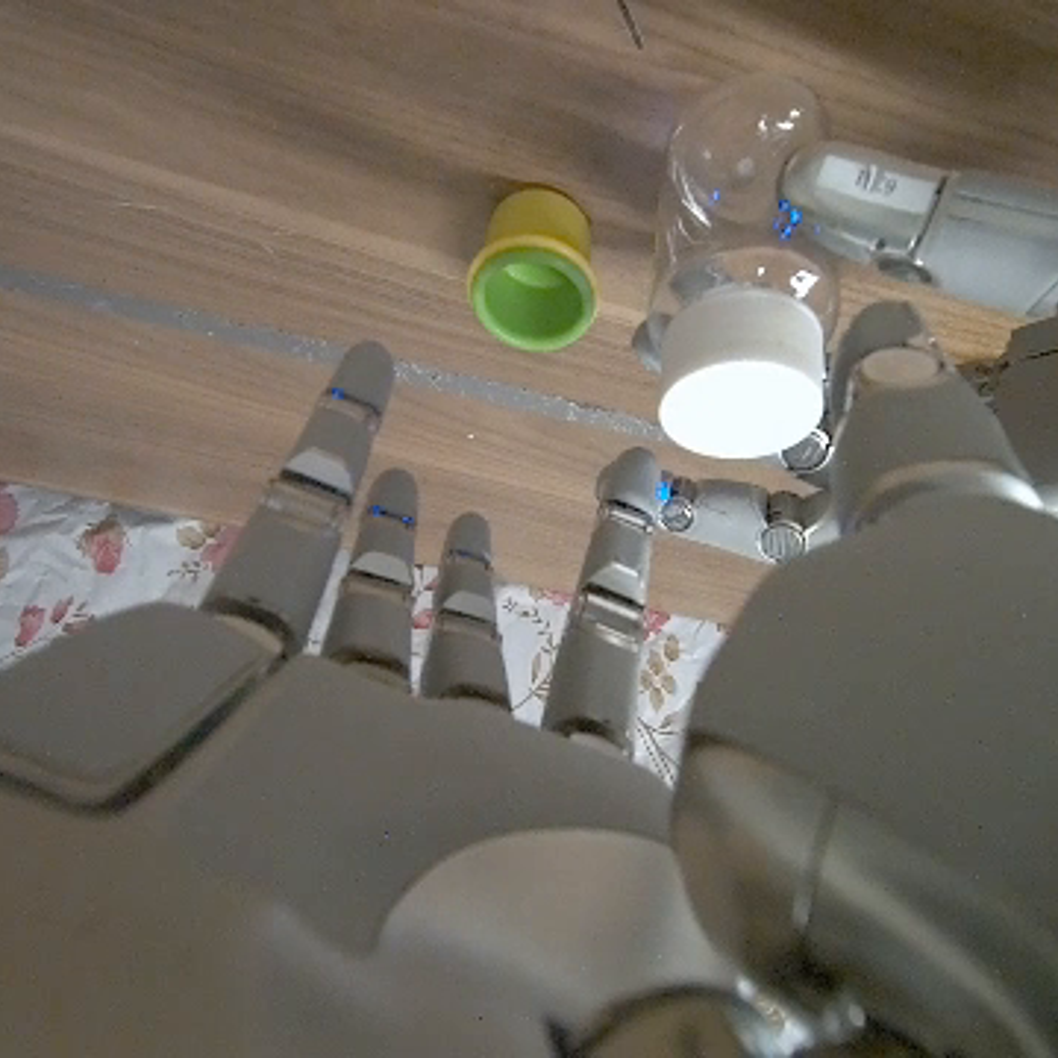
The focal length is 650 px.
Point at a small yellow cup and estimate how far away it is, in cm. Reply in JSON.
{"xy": [527, 277], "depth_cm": 26.6}
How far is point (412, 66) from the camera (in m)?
0.226
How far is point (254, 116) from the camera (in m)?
0.245
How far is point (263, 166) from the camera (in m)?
0.263
